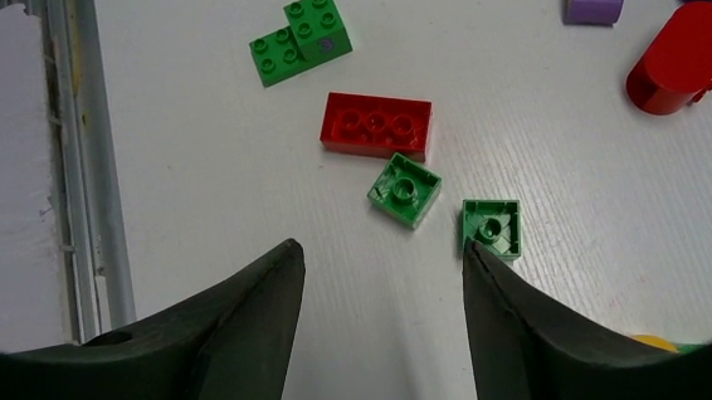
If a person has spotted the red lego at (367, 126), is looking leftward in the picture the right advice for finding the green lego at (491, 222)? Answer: no
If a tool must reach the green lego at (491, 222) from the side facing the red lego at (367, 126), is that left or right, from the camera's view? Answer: left
